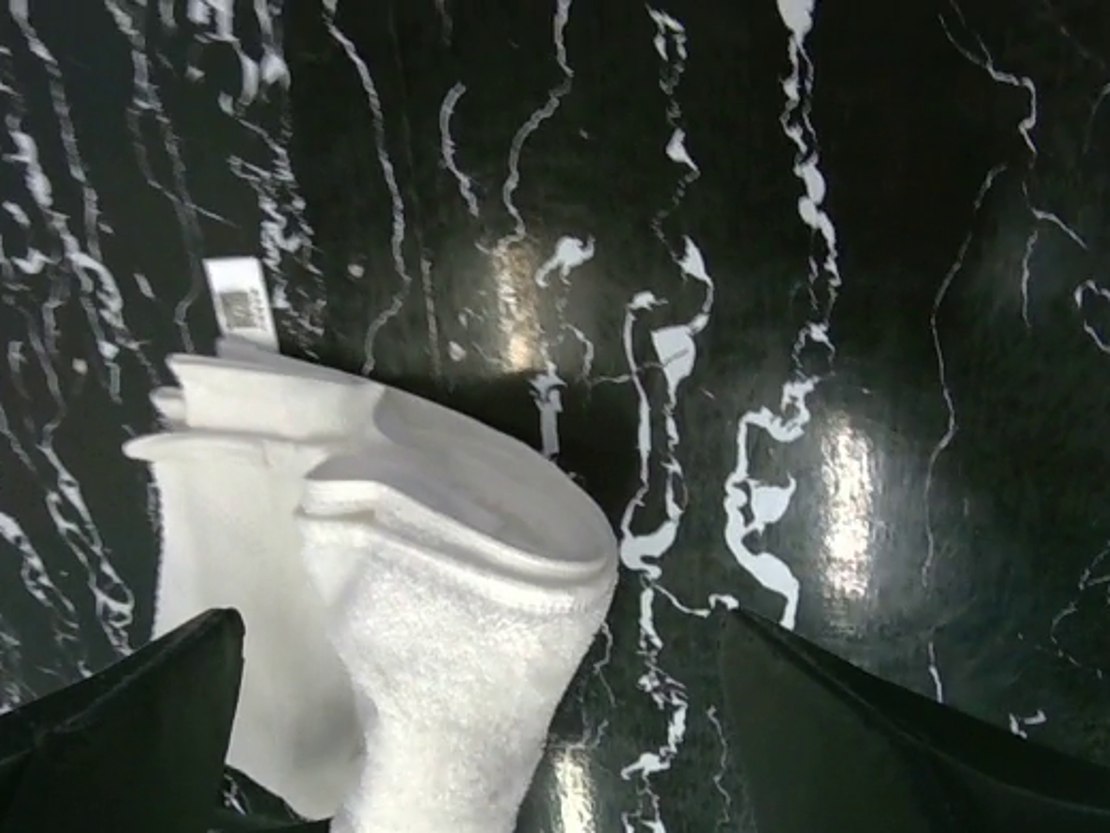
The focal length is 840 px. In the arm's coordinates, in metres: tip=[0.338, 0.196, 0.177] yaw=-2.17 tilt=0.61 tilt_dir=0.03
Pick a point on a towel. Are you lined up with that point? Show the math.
Towel: at (417, 571)
Going straight down, the gripper lands at: (663, 410)
Gap right in the image: about -0.053 m
Gap up in the image: about -0.032 m
Image right, in the arm's axes = (cos(yaw), sin(yaw)) = (cos(-2.17), sin(-2.17)) = (-0.564, -0.826)
Image up, in the arm's axes = (-sin(yaw), cos(yaw)) = (0.826, -0.564)
Move = gap right * image right + gap up * image up = -0.053 * (-0.564, -0.826) + (-0.032) * (0.826, -0.564) = (0.003, 0.062) m
Target = tip + move = (0.338, 0.196) + (0.003, 0.062) = (0.341, 0.258) m
Distance to move = sqrt(0.003^2 + 0.062^2) = 0.062 m
Lined up (within 0.02 m)? 0.062 >= 0.02, so no
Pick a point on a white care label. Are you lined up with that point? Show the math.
White care label: at (235, 278)
Going straight down, the gripper lands at: (663, 410)
Gap right in the image: about -0.171 m
Gap up in the image: about 0.039 m
Image right, in the arm's axes = (cos(yaw), sin(yaw)) = (cos(-2.17), sin(-2.17)) = (-0.564, -0.826)
Image up, in the arm's axes = (-sin(yaw), cos(yaw)) = (0.826, -0.564)
Move = gap right * image right + gap up * image up = -0.171 * (-0.564, -0.826) + 0.039 * (0.826, -0.564) = (0.129, 0.119) m
Target = tip + move = (0.338, 0.196) + (0.129, 0.119) = (0.467, 0.315) m
Distance to move = sqrt(0.129^2 + 0.119^2) = 0.176 m
Lined up (within 0.02 m)? 0.176 >= 0.02, so no
